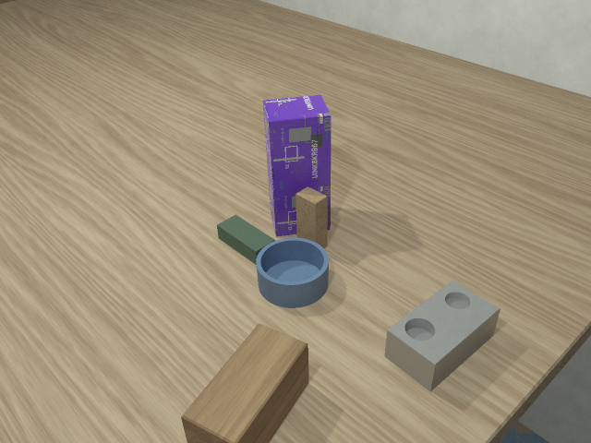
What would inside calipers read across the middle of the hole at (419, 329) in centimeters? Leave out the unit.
2.6
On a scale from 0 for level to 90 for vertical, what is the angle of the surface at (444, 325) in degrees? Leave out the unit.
0
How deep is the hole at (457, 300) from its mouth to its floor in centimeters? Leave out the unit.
0.7
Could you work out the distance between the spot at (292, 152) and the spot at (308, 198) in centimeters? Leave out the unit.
5.1
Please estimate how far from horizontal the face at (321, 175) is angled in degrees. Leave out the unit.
90
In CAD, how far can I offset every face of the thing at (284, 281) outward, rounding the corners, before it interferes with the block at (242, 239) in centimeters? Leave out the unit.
1.2
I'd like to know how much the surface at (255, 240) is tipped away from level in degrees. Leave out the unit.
0
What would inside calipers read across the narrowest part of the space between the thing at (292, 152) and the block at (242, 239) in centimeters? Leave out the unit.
2.0
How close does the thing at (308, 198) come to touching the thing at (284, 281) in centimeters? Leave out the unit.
1.4
